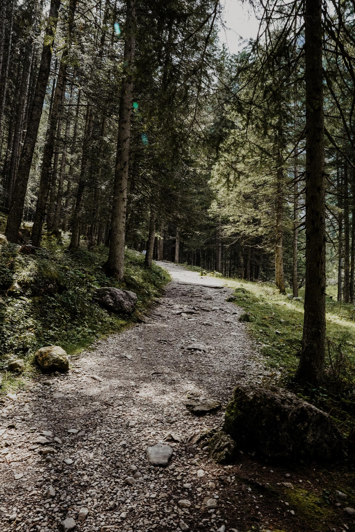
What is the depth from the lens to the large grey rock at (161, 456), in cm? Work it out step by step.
Edge pixels: (146, 452), (172, 452)
Physical size parallel to the image plane ≈ 33.2 cm
Size in the image = 172 - 146 = 26 px
Focal length ≈ 270 px
Depth = focal length * physical size / size in the image = 270 * 33.2 / 26 = 344.8 cm
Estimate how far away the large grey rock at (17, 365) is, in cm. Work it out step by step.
Edge pixels: (8, 365), (24, 365)
Physical size parallel to the image plane ≈ 27.5 cm
Size in the image = 24 - 8 = 16 px
Depth = focal length * physical size / size in the image = 270 * 27.5 / 16 = 464.1 cm
